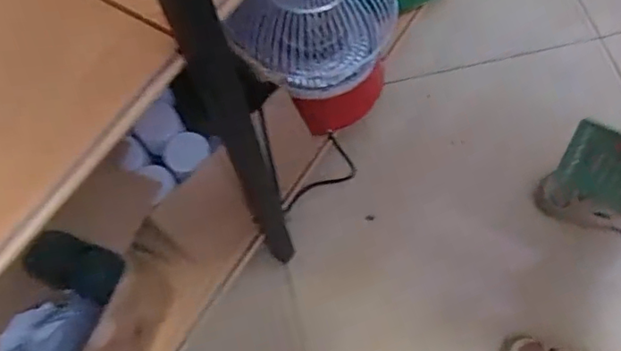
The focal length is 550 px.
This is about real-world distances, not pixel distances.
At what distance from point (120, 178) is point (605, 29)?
1.241m

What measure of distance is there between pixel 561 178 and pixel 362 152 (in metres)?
0.595

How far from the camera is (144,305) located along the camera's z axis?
0.790 meters

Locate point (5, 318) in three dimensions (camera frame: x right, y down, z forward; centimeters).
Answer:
(-39.3, 18.5, 75.3)

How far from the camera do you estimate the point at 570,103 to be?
1139mm

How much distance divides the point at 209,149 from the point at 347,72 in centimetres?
28.4

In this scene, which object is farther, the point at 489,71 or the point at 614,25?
the point at 614,25

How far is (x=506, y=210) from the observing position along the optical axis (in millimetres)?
1111

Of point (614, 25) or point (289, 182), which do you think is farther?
point (614, 25)

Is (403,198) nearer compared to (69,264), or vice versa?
(69,264)

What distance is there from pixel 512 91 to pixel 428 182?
283 mm

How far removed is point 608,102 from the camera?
1.114 meters

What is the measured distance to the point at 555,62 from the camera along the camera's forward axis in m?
1.160

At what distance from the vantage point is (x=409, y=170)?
1.113m

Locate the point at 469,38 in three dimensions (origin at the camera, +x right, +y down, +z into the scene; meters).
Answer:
(0.402, -0.346, 1.359)

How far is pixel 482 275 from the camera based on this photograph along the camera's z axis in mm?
1071

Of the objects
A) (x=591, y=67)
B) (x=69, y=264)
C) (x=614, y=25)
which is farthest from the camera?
(x=614, y=25)

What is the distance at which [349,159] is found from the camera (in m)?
1.058

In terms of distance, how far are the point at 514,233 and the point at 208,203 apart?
63.2 centimetres

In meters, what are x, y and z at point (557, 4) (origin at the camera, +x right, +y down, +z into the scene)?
(0.634, -0.440, 1.364)

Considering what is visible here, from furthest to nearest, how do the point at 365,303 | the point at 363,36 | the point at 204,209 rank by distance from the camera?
the point at 365,303 → the point at 363,36 → the point at 204,209

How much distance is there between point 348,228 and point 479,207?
0.280 m

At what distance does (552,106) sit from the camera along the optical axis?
1.138 m
